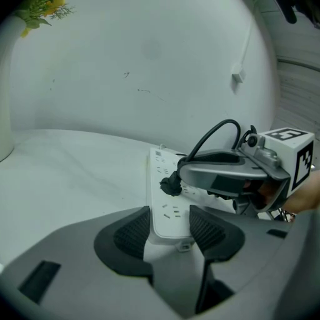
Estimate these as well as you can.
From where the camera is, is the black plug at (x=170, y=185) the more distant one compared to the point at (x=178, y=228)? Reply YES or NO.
YES
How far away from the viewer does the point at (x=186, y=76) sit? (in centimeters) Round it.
I'd say 31 cm.
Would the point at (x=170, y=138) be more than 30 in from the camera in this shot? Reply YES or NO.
NO
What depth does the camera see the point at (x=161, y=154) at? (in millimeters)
Around 199 mm.
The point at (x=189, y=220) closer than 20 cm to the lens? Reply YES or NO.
YES
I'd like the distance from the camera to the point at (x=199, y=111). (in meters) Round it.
That's 0.42 m.
